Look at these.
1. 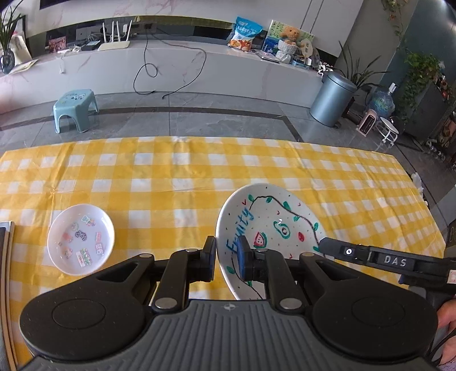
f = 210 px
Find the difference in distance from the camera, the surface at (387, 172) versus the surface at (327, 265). 17.0 in
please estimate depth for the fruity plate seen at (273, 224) 8.0 in
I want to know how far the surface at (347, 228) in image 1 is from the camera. 13.2 in
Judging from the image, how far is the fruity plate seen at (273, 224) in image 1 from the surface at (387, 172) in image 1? 21.7 in
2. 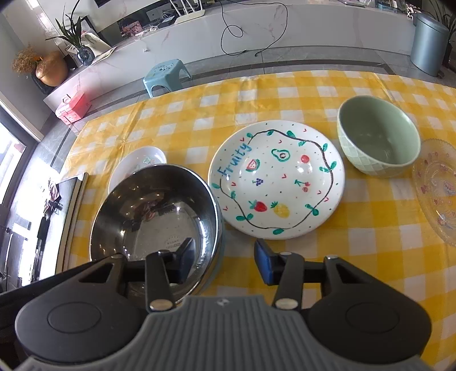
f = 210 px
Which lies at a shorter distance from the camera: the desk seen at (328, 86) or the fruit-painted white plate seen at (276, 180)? the fruit-painted white plate
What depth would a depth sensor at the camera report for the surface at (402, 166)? 5.5 in
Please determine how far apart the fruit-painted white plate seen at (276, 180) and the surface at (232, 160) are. 2.3 in
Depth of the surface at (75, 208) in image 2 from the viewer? 11.2 in
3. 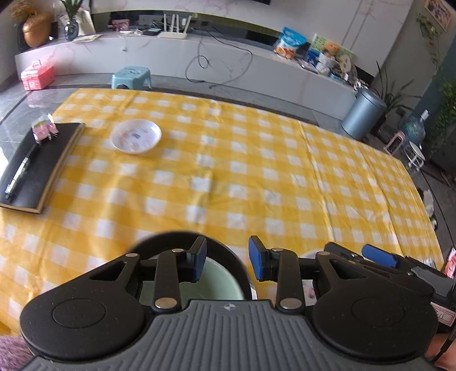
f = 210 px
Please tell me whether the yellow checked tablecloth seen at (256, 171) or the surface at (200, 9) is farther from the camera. the surface at (200, 9)
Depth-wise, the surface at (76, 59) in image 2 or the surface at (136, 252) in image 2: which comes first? the surface at (136, 252) in image 2
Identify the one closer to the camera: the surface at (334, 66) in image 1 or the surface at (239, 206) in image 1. the surface at (239, 206) in image 1
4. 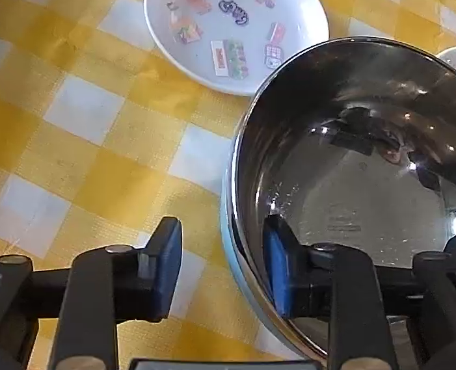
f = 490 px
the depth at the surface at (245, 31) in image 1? 46.1 in
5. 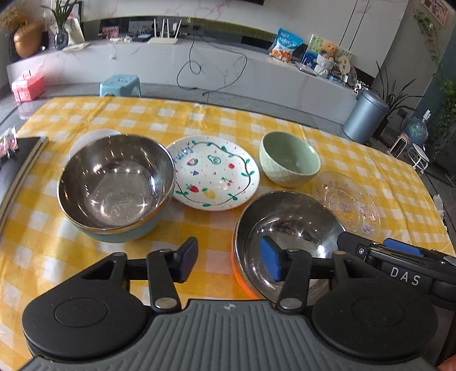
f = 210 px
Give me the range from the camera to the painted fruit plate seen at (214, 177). 11.8 in
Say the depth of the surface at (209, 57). 46.6 in
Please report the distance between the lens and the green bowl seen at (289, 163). 13.5 in
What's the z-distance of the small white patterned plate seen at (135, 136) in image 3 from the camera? 14.8 in
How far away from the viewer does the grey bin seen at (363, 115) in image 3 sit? 52.6 in
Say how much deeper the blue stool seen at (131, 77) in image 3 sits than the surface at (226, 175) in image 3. 24.6 in
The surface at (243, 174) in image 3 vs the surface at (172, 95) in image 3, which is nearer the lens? the surface at (243, 174) in image 3
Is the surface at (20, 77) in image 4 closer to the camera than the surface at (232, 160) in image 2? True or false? true
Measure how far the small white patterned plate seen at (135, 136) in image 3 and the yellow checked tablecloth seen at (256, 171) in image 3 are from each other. 9.6 in
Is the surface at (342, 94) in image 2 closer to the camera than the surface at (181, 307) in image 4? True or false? false
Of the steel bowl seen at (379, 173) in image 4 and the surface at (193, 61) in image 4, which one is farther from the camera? the surface at (193, 61) in image 4
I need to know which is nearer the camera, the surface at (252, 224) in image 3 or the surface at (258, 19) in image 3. the surface at (252, 224) in image 3
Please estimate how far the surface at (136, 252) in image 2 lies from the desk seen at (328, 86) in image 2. 13.4 in
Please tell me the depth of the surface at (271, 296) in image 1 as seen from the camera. 2.6 in
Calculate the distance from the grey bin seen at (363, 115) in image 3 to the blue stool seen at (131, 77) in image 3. 64.5 in
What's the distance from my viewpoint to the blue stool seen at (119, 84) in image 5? 37.4 in
